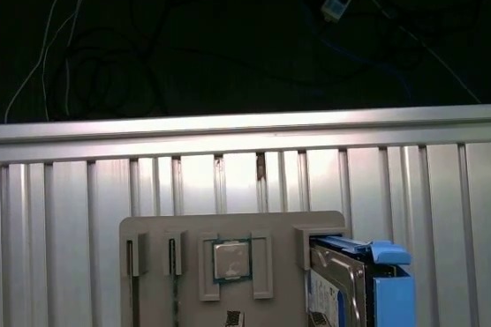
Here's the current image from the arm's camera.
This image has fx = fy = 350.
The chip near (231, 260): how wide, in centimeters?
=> About 3.1 cm
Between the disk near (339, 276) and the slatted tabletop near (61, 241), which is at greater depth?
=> The slatted tabletop
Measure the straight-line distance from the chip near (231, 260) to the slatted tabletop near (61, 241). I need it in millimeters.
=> About 160 mm
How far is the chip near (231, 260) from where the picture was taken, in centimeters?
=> About 31.0 cm
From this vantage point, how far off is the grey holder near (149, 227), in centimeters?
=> About 31.8 cm
